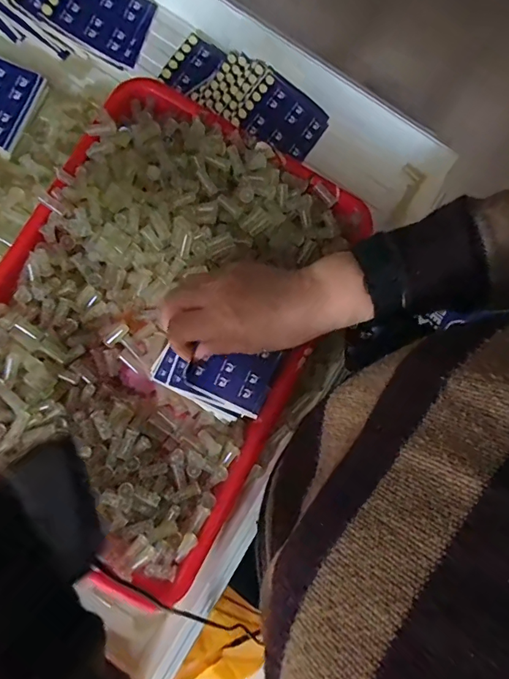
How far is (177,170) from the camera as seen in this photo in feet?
1.25

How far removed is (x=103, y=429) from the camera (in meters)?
0.38

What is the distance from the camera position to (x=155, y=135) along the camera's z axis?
37.9cm

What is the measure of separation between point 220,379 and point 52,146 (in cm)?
26.0

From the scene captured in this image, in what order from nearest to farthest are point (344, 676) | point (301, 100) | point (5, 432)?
point (344, 676)
point (5, 432)
point (301, 100)

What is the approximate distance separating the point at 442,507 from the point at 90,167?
0.36m

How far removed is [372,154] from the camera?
46.8 cm

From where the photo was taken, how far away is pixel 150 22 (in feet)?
1.49

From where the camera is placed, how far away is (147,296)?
1.320 ft

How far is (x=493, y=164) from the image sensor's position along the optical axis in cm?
179.2

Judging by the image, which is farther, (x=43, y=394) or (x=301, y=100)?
(x=301, y=100)

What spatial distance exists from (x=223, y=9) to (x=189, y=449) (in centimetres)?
42.3

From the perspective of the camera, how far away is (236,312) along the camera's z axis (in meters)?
0.32

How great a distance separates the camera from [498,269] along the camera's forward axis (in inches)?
11.88

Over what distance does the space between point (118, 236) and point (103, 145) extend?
76 millimetres

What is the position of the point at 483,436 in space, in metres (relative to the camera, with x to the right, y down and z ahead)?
(0.096, 0.040, 0.190)

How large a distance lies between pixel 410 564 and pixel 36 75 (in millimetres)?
486

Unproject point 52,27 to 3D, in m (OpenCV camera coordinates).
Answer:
(-0.193, -0.298, 0.422)

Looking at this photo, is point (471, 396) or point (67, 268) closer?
point (471, 396)

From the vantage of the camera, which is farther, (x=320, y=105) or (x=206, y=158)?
(x=320, y=105)

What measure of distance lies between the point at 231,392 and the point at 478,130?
181.6 centimetres

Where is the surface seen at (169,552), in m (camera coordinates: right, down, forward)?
(-0.069, 0.172, 0.371)

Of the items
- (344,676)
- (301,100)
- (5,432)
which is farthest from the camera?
(301,100)
